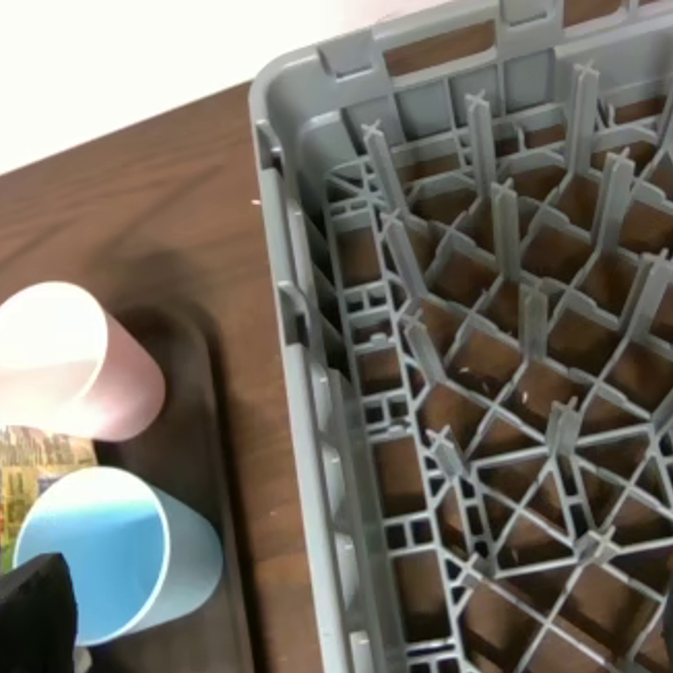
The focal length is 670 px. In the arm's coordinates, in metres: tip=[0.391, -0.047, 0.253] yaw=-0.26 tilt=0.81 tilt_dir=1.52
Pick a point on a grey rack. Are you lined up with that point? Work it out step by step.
Grey rack: pixel (659, 219)
Spot straight below the gripper: (494, 620)
Error right in the picture: about 0.101 m
Error up in the picture: about 0.207 m
Picture right, in the arm's axes = (cos(yaw), sin(yaw)) = (cos(-0.26), sin(-0.26)) = (0.966, -0.257)
Picture up, in the arm's axes = (-sin(yaw), cos(yaw)) = (0.257, 0.966)
Move = error right * picture right + error up * picture up = 0.101 * (0.966, -0.257) + 0.207 * (0.257, 0.966) = (0.151, 0.174) m
Target = tip + move = (0.391, -0.047) + (0.151, 0.174) = (0.542, 0.127) m
Length of the move = sqrt(0.151^2 + 0.174^2) = 0.230 m
Lined up (within 0.02 m)? 0.230 >= 0.02, so no
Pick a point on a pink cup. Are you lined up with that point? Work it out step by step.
Pink cup: pixel (67, 374)
Spot straight below the gripper: (494, 620)
Error right in the picture: about -0.232 m
Error up in the picture: about 0.130 m
Picture right, in the arm's axes = (cos(yaw), sin(yaw)) = (cos(-0.26), sin(-0.26)) = (0.966, -0.257)
Picture up, in the arm's axes = (-sin(yaw), cos(yaw)) = (0.257, 0.966)
Move = error right * picture right + error up * picture up = -0.232 * (0.966, -0.257) + 0.130 * (0.257, 0.966) = (-0.191, 0.185) m
Target = tip + move = (0.391, -0.047) + (-0.191, 0.185) = (0.200, 0.138) m
Length of the move = sqrt((-0.191)^2 + 0.185^2) = 0.266 m
Lined up (within 0.02 m)? 0.266 >= 0.02, so no
